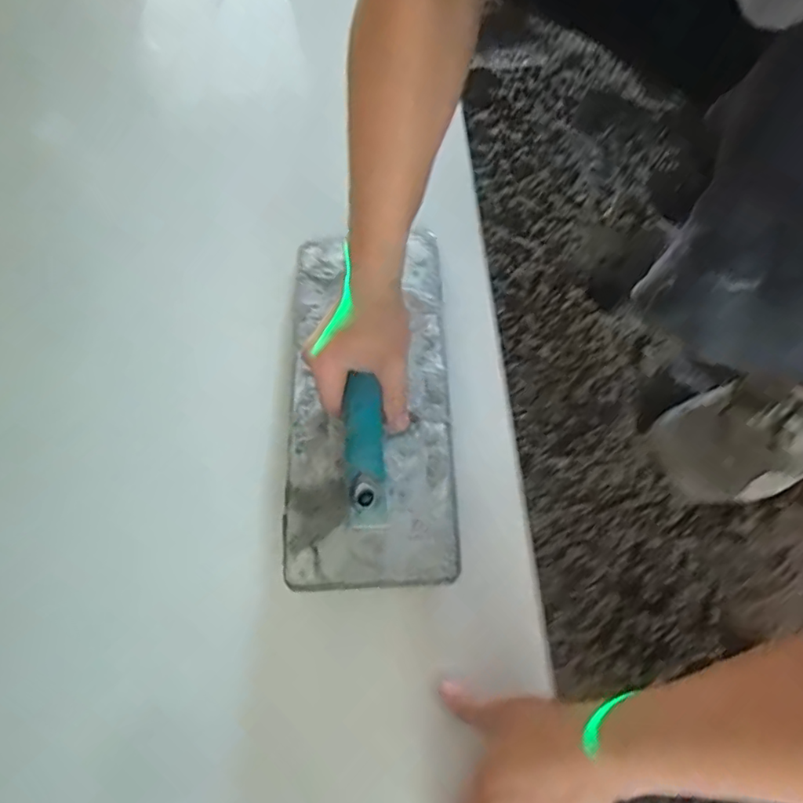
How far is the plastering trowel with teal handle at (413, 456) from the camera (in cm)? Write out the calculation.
Opposite edges: (337, 238), (358, 589)
Physical size ≈ 30.5 cm
Apparent size = √((358 − 337)² + (589 − 238)²) = 352 px
Focal length ≈ 550 px
Depth = focal length × physical size / apparent size = 550 × 30.5 / 352 = 47.7 cm
